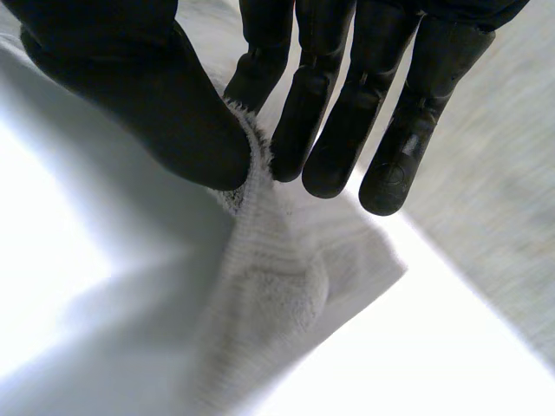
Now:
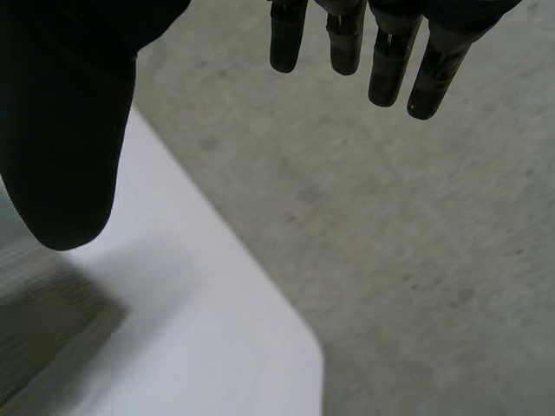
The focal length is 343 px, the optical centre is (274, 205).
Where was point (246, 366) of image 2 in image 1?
out of view
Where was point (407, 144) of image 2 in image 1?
out of view
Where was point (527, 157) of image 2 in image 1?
out of view
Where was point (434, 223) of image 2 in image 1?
out of view
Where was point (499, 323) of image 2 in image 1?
out of view
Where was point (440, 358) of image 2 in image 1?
out of view
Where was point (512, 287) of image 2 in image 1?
out of view
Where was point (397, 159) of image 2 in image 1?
out of view
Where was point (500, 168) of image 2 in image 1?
out of view
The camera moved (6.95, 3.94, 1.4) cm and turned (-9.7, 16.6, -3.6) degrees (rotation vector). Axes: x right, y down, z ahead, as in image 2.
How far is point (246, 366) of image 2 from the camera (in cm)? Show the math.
Same point in image 1: out of view, so can't triangulate
Depth: about 41.6 cm
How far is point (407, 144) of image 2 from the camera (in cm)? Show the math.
Same point in image 1: out of view, so can't triangulate
Depth: about 57.0 cm
